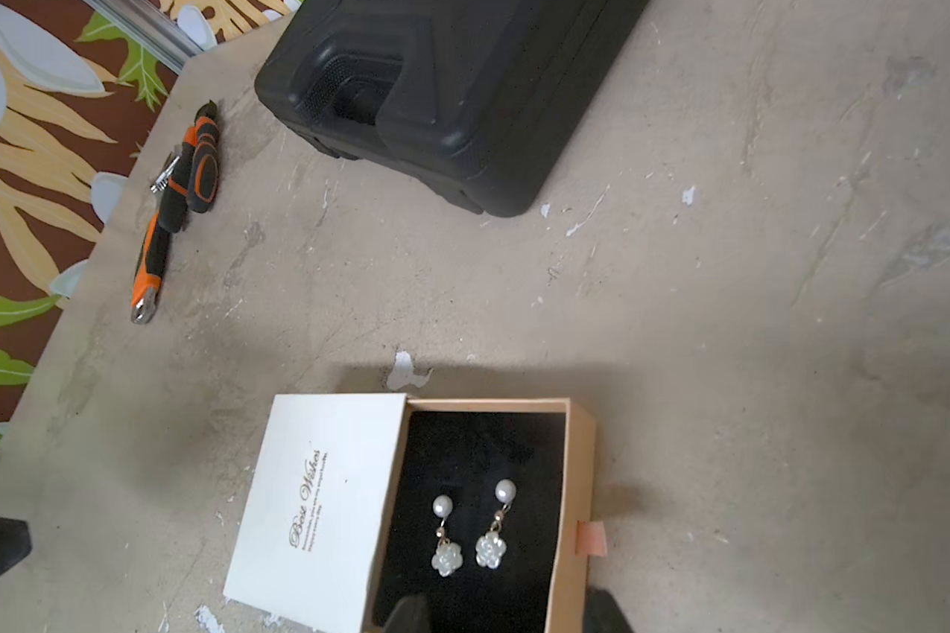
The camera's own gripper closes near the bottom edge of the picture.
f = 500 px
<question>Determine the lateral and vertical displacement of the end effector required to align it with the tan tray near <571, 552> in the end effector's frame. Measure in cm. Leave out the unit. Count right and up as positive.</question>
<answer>(2.3, -4.9)</answer>
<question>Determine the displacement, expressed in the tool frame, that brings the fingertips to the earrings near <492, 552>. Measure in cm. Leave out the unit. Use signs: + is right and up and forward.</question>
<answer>(-0.4, -6.1, 7.0)</answer>
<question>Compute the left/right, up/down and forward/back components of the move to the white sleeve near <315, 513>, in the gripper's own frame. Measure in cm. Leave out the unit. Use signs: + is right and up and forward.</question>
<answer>(-8.3, -7.5, 10.3)</answer>
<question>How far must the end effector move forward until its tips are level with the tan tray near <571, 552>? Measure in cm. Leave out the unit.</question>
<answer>6.0</answer>
